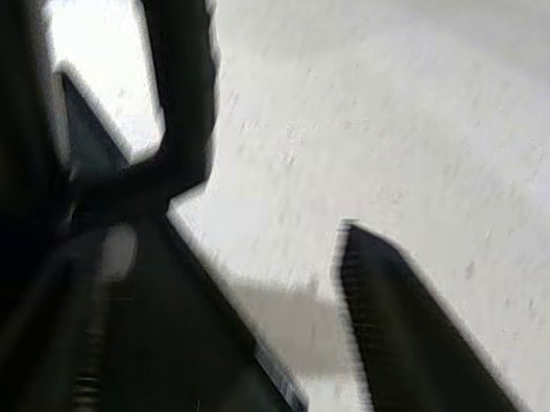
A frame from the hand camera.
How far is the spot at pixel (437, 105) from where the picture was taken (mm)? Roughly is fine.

413

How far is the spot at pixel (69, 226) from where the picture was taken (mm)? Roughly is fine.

239

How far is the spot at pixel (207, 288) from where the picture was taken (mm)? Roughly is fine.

278

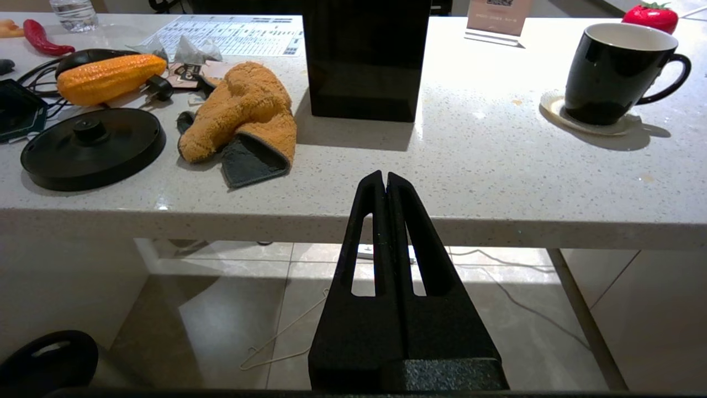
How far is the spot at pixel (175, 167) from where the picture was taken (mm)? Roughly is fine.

382

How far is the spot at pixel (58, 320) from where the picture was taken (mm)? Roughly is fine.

953

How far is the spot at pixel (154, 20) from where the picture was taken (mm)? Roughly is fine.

753

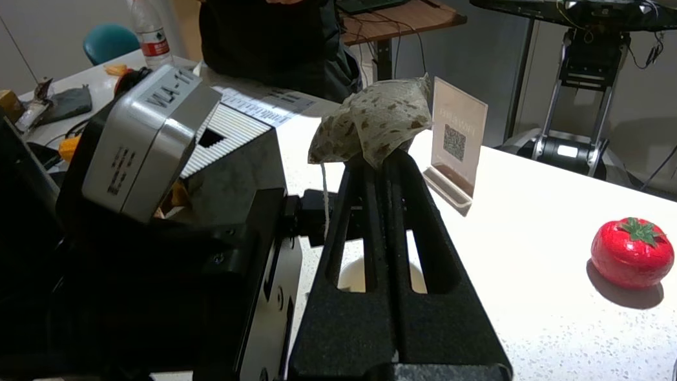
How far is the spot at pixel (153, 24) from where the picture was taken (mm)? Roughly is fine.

982

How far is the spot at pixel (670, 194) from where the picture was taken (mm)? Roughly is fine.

1497

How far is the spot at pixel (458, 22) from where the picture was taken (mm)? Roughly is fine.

1246

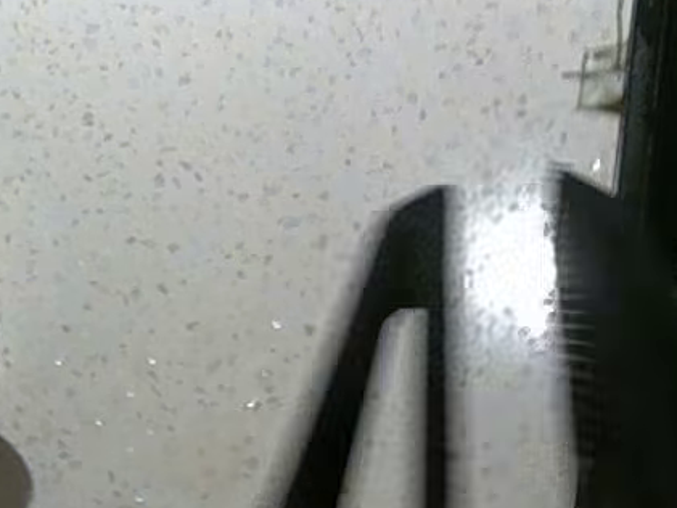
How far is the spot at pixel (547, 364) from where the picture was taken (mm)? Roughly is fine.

292

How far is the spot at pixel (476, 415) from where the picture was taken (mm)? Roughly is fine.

293

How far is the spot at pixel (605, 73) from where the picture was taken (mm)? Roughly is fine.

313

